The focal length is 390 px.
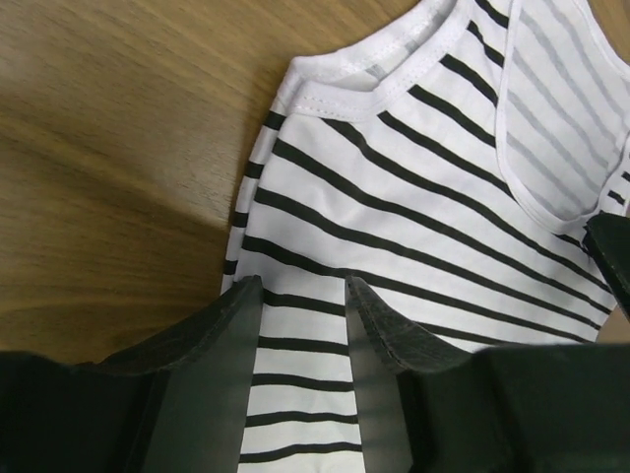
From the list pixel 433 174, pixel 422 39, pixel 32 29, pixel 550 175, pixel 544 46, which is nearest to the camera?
pixel 32 29

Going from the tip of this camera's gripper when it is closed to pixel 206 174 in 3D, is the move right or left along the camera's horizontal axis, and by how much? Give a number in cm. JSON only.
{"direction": "left", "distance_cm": 3.3}

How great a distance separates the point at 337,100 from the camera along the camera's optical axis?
0.491 ft

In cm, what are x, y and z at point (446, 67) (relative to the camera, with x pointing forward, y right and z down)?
(17.7, 6.0, -8.1)

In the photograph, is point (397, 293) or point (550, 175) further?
point (550, 175)

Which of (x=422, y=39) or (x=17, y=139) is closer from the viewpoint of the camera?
(x=17, y=139)

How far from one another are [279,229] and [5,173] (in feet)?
0.284

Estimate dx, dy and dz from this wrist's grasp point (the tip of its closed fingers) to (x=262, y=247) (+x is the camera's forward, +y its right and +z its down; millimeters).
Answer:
(2, -16, -14)

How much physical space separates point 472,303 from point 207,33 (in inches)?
8.25

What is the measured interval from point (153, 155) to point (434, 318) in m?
0.176

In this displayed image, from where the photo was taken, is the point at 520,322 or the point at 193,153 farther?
the point at 520,322

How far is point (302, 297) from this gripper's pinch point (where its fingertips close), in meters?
0.021

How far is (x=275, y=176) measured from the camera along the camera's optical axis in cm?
14.6

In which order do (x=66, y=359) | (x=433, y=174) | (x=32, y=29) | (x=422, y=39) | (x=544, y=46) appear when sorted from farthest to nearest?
(x=544, y=46) > (x=433, y=174) > (x=422, y=39) > (x=66, y=359) > (x=32, y=29)

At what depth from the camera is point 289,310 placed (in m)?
0.167

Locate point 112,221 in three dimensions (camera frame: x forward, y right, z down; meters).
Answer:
(0.120, -0.064, -0.007)

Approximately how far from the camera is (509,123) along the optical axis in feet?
0.716

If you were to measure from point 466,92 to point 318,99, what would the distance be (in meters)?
0.088

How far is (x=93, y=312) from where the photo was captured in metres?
0.124

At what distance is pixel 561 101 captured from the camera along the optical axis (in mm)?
242

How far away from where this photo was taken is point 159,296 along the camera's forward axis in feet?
0.442

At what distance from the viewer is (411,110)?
0.173 meters

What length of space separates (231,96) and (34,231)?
73mm

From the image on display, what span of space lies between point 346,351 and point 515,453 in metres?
0.166

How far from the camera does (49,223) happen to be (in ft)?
0.366

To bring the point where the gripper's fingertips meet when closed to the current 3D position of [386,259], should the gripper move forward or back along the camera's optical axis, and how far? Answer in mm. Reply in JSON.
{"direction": "forward", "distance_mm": 42}

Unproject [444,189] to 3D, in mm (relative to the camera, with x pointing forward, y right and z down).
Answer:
(201, 66, -27)
